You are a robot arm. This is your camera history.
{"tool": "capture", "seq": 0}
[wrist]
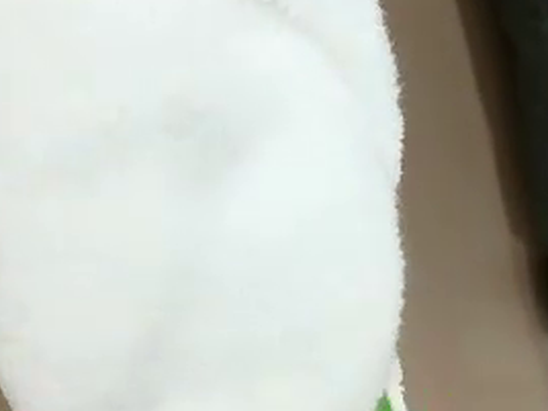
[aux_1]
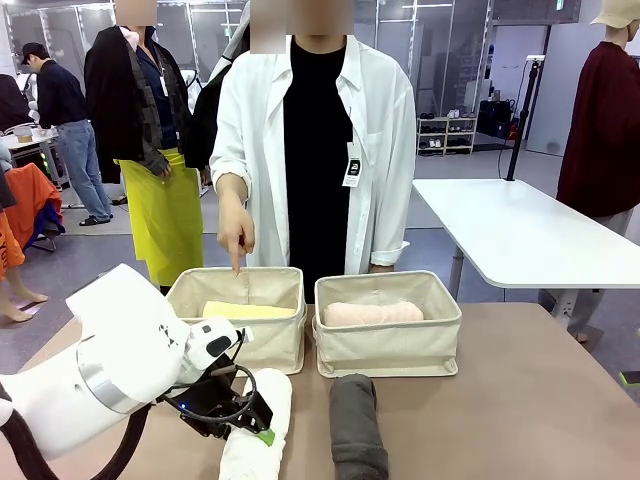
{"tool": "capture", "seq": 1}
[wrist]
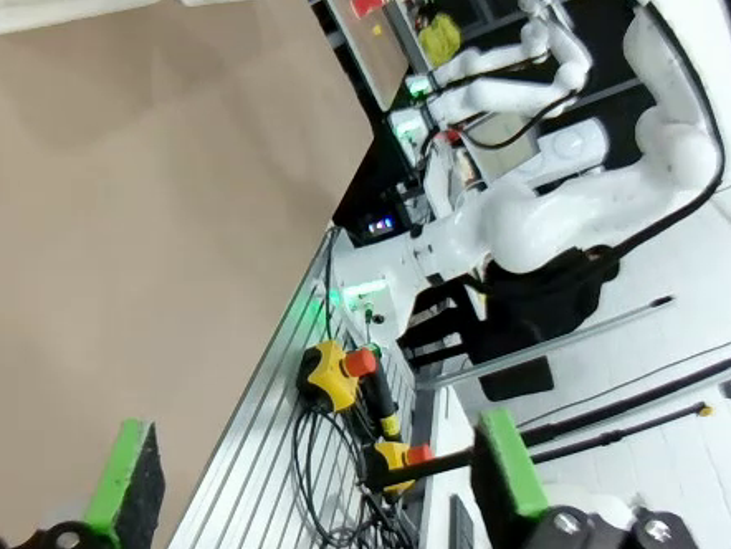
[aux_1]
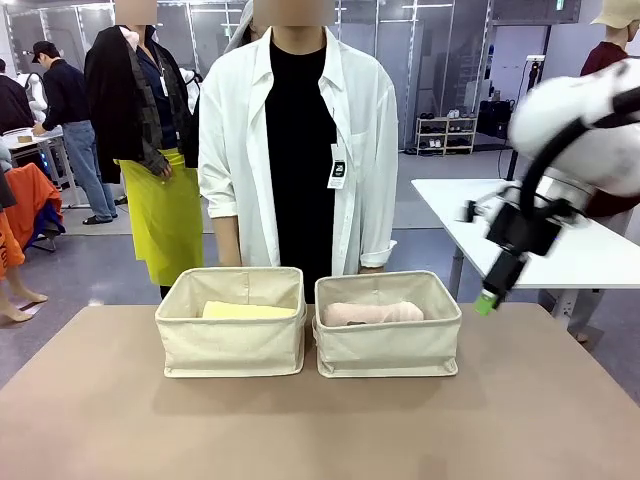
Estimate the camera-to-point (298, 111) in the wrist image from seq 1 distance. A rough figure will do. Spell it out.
seventy-eight centimetres

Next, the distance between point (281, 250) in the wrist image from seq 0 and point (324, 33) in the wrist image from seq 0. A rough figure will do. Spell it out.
three centimetres

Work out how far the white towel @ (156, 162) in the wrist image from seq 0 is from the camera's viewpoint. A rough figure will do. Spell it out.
eight centimetres

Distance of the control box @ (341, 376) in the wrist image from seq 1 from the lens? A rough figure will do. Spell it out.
eighty-four centimetres

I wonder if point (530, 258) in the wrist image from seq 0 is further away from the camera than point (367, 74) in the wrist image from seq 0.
yes

